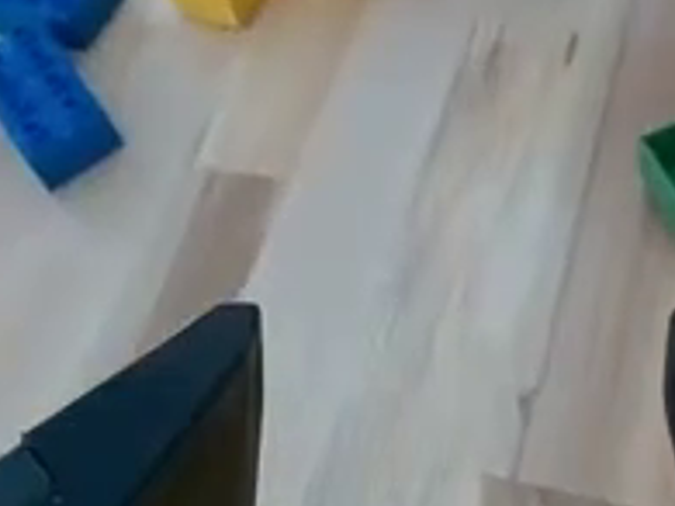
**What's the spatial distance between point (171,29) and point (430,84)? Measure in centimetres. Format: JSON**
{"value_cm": 11.1}

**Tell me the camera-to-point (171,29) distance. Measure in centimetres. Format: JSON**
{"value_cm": 43.1}

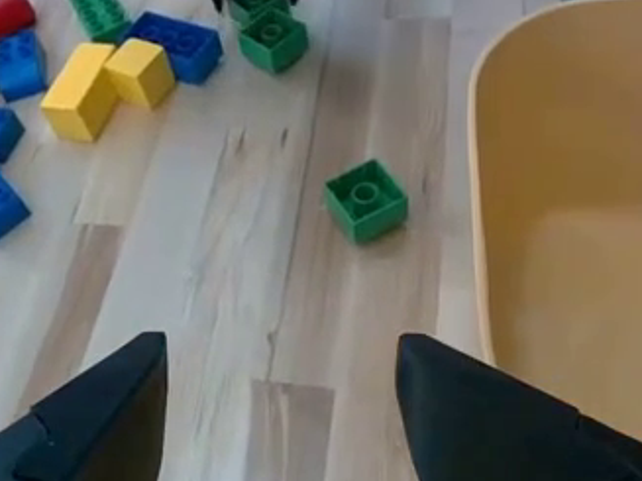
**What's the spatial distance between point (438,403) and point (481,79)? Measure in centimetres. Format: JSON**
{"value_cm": 16.7}

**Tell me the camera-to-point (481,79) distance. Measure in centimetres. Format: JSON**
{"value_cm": 23.4}

